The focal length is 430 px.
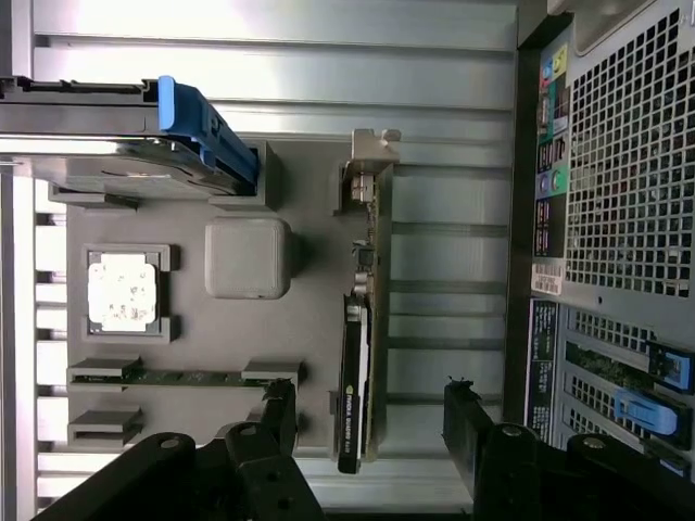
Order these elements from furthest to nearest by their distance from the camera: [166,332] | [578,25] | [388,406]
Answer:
1. [388,406]
2. [166,332]
3. [578,25]

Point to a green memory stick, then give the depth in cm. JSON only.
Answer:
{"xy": [184, 378], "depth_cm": 27.7}

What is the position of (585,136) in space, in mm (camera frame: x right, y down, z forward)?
(126, -68, 224)

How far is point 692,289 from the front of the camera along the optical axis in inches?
6.02

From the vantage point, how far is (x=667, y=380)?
6.29 inches

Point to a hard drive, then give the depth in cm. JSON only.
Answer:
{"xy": [131, 142], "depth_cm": 14.0}

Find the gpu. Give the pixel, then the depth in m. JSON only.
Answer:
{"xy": [356, 380], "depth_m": 0.217}

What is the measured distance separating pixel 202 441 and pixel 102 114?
9.17 inches

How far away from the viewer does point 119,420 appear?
0.903ft

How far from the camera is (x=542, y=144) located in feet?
0.884

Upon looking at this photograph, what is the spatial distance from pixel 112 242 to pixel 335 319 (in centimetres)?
15.9

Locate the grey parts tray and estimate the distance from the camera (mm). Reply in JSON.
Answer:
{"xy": [314, 216], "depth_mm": 289}

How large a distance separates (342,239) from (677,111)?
0.187 m

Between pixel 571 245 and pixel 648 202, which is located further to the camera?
pixel 571 245

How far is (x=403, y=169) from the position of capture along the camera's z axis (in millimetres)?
294

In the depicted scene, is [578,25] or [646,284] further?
[578,25]

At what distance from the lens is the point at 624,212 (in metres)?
0.195

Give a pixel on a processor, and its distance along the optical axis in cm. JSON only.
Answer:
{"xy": [123, 291], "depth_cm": 27.3}

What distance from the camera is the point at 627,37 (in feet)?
0.632

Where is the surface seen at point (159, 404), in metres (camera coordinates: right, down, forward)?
(-0.129, 0.095, 0.292)

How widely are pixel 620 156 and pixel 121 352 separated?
313 mm

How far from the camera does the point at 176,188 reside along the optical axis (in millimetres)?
228
